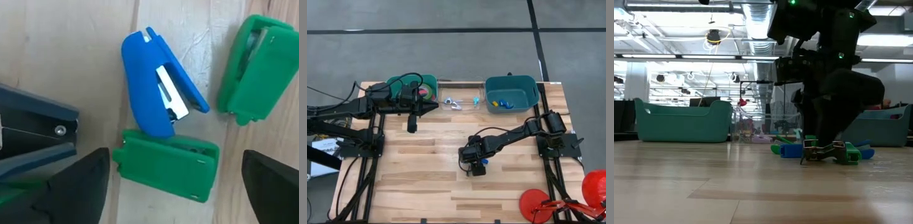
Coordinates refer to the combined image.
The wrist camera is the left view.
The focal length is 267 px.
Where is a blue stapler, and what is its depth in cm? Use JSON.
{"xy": [160, 84], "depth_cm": 9.7}
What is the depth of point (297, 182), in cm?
7.3
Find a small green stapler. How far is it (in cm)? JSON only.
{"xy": [168, 164], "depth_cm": 9.4}
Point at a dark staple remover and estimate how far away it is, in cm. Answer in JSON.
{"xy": [29, 123], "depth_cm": 9.4}
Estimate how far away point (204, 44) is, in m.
0.11
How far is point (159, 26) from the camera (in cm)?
10.8
